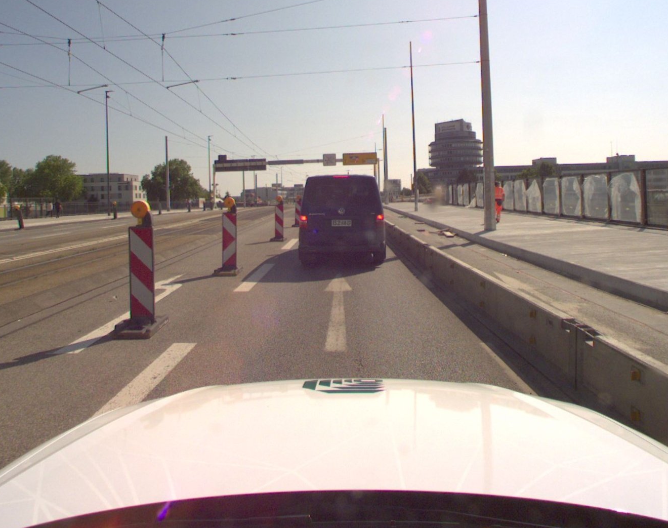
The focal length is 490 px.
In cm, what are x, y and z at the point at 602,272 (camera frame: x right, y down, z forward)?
(454, 11, 838)

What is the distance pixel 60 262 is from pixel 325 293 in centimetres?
644

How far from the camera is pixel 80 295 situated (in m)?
7.80

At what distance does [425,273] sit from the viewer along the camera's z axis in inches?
368

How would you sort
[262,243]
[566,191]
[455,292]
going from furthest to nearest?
[566,191] → [262,243] → [455,292]

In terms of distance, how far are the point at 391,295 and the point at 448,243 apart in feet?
26.3

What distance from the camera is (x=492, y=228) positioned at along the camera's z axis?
55.8 feet

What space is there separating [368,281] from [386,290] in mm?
845

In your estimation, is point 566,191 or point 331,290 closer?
point 331,290

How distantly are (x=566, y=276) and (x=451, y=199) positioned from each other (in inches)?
1512

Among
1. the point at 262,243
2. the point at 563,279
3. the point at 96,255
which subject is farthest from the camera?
the point at 262,243

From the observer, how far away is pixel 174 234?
17.6 meters

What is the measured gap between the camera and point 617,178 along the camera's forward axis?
16873 mm

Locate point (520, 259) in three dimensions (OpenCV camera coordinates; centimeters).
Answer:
(442, -12, 1171)

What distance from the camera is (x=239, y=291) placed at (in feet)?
26.1

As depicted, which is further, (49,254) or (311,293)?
(49,254)

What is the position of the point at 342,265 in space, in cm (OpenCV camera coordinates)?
(17, 0, 1069)

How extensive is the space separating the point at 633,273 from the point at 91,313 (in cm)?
825

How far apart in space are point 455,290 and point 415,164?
28.3 meters

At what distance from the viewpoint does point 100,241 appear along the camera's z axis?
49.3 feet

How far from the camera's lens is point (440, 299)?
7.22 m

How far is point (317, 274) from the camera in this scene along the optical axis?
9597 millimetres

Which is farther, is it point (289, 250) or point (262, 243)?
point (262, 243)
